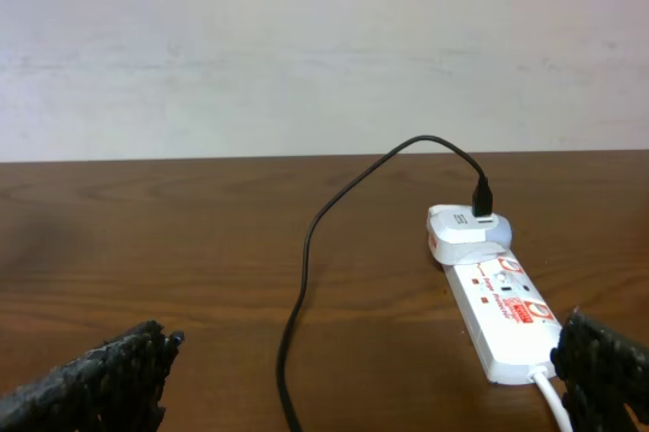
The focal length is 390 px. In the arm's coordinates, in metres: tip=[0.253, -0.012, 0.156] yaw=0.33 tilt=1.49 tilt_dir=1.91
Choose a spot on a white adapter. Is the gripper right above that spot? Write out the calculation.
White adapter: pixel (468, 231)
Where the gripper would land: below the image
Error right in the image ~ 0.095 m
Error up in the image ~ 0.224 m
Image right, in the arm's axes = (cos(yaw), sin(yaw)) = (cos(0.33), sin(0.33)) = (0.946, 0.324)
Image up, in the arm's axes = (-sin(yaw), cos(yaw)) = (-0.324, 0.946)
Move = error right * image right + error up * image up = 0.095 * (0.946, 0.324) + 0.224 * (-0.324, 0.946) = (0.017, 0.243) m
Target = tip + move = (0.253, -0.012) + (0.017, 0.243) = (0.270, 0.231) m
Length of the move = sqrt(0.017**2 + 0.243**2) = 0.244 m
Lined up (within 0.02 m)? 0.244 >= 0.02, so no
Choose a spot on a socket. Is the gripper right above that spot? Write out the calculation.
Socket: pixel (500, 309)
Where the gripper would land: below the image
Error right in the image ~ 0.109 m
Error up in the image ~ 0.164 m
Image right, in the arm's axes = (cos(yaw), sin(yaw)) = (cos(0.33), sin(0.33)) = (0.946, 0.324)
Image up, in the arm's axes = (-sin(yaw), cos(yaw)) = (-0.324, 0.946)
Move = error right * image right + error up * image up = 0.109 * (0.946, 0.324) + 0.164 * (-0.324, 0.946) = (0.050, 0.190) m
Target = tip + move = (0.253, -0.012) + (0.050, 0.190) = (0.303, 0.178) m
Length of the move = sqrt(0.050**2 + 0.190**2) = 0.196 m
Lined up (within 0.02 m)? 0.196 >= 0.02, so no
